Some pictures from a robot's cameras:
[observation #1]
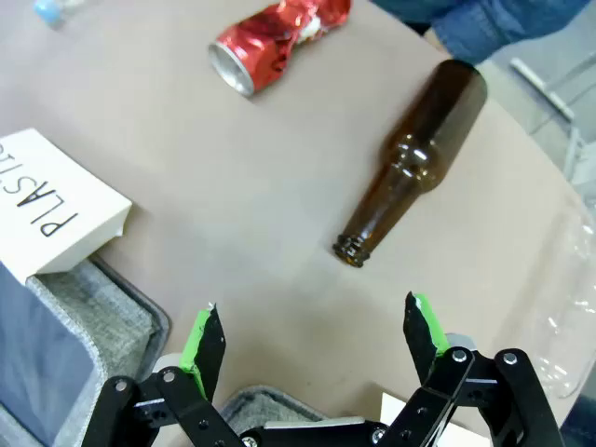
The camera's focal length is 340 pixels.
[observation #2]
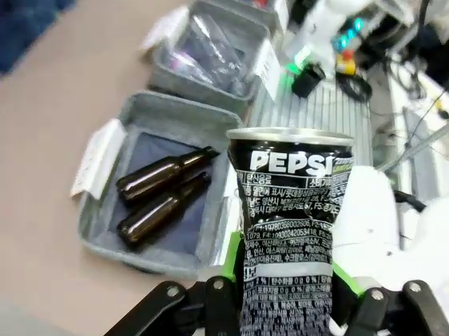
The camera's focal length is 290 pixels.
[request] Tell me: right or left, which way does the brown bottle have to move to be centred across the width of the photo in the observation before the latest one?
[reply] Left.
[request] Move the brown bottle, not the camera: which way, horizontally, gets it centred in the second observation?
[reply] Right.
